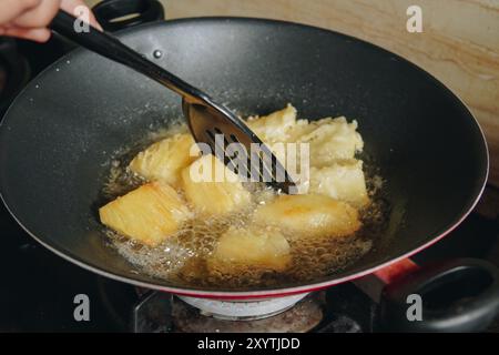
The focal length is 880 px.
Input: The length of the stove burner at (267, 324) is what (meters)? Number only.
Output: 0.100
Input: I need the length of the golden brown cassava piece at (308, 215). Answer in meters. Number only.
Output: 0.070
